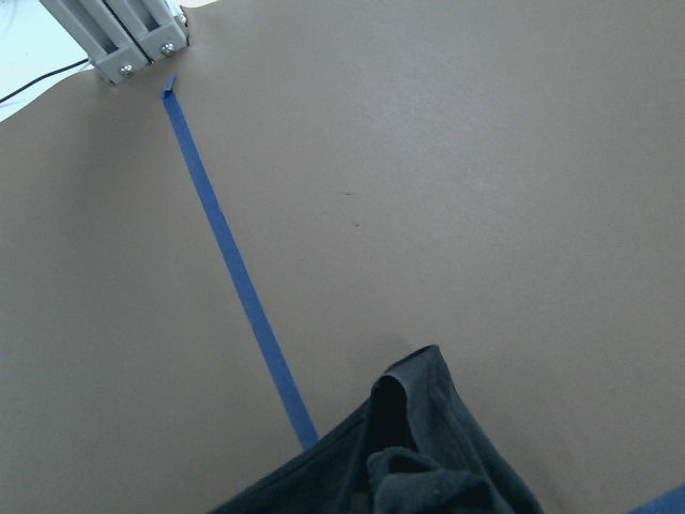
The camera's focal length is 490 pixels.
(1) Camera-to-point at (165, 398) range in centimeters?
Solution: 27.4 cm
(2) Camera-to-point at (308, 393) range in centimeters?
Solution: 25.9 cm
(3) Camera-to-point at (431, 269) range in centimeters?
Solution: 27.0 cm
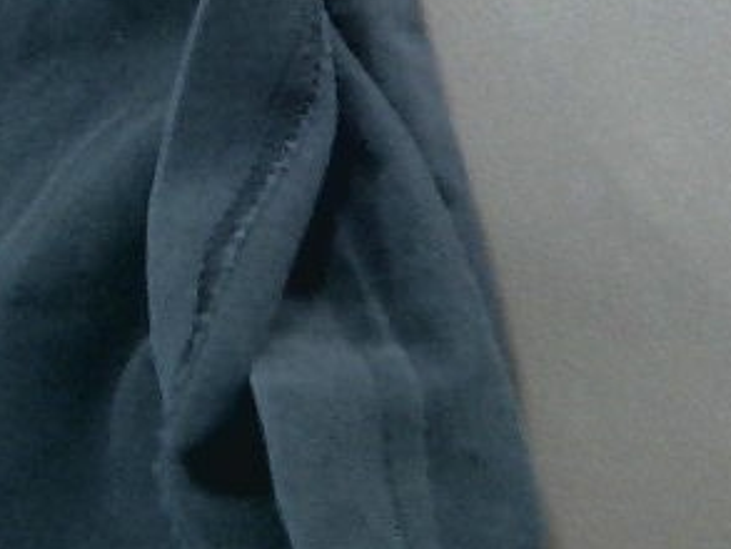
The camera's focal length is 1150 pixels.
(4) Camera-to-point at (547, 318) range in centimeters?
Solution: 18.1 cm
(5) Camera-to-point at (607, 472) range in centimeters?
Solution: 17.4 cm
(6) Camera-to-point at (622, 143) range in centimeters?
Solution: 18.1 cm
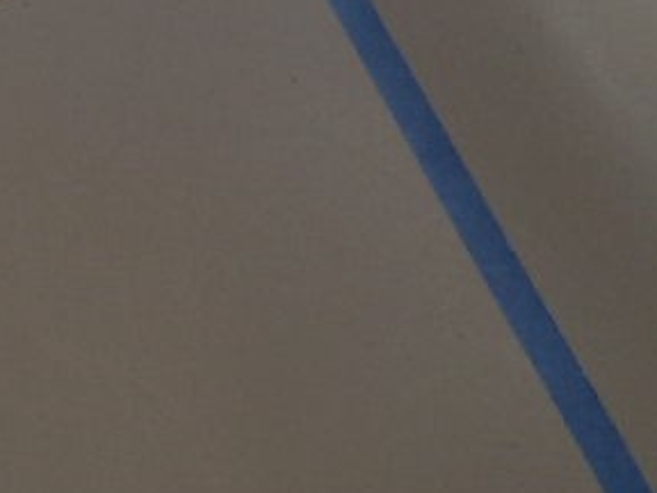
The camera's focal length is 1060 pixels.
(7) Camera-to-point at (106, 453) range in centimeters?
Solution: 25.8 cm
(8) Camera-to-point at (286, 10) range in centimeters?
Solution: 31.3 cm
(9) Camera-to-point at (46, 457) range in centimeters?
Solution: 25.7 cm
